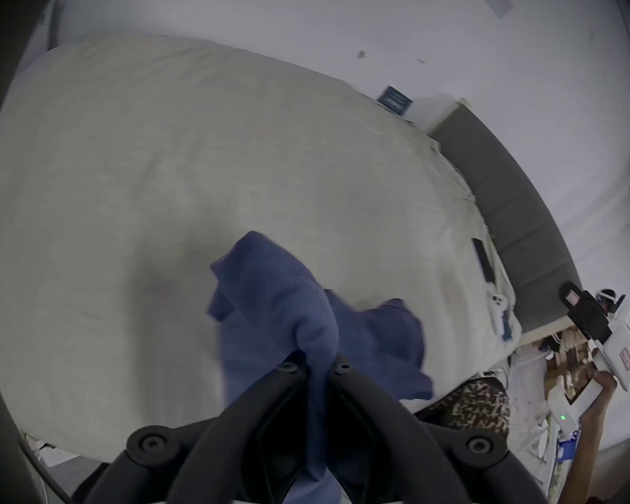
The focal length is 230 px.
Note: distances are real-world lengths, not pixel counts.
Going straight from point 358,61 to point 205,85 covers 79.7 cm.
From where the picture was taken, point 345,85 is about 85.5 cm away.
Of point 205,85 and point 358,61, the lower depth value goes to point 205,85.
The vector from point 483,163 to point 471,340 has a length of 79.3 cm.
The distance between the camera and point 204,272 comes out to 23.3 cm.
Point 471,340 is at a depth of 42.8 cm.
